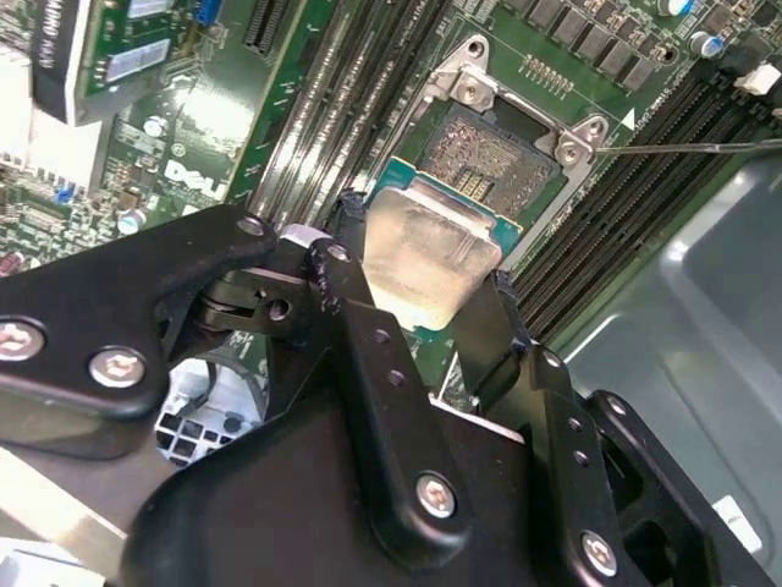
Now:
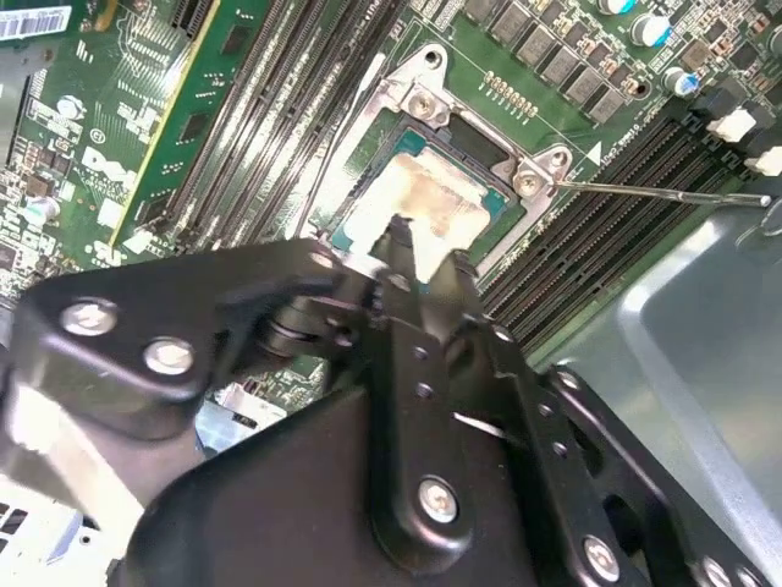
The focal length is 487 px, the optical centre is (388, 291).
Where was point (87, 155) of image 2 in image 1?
[169, 168]
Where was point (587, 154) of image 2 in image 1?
[621, 121]
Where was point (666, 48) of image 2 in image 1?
[690, 15]
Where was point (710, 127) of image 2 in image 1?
[737, 84]
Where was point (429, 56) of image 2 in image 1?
[472, 47]
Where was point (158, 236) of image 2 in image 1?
hidden
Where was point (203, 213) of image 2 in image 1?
[275, 210]
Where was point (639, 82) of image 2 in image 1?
[667, 49]
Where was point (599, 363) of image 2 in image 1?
[647, 314]
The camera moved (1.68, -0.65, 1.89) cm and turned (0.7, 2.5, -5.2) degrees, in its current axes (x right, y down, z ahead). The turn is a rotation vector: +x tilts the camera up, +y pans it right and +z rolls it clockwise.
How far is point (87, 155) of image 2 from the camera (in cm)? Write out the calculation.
Same point in image 1: (169, 168)
Lens distortion: small
Without the rotation = (169, 168) rotated by (-0.7, -2.5, 5.2) degrees = (156, 151)
Shift in x = 156 - 87 = 69 px
Pixels from centre = 156 - 388 = -232 px
Depth = (focal length × move right - pixels from centre × move ahead) / shift = (487 × 1.68 - (-232) × 1.89) / 69 = (818.16 - (-438.48)) / 69 = 1256.64 / 69 = 18.2 cm
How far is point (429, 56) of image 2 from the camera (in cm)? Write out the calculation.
Same point in image 1: (472, 47)
Lens distortion: small
Without the rotation = (472, 47) rotated by (-0.7, -2.5, 5.2) degrees = (471, 64)
Shift in x = 471 - 429 = 42 px
Pixels from centre = 471 - 388 = 83 px
Depth = (focal length × move right - pixels from centre × move ahead) / shift = (487 × 1.68 - 83 × 1.89) / 42 = (818.16 - 156.87) / 42 = 661.29 / 42 = 15.7 cm
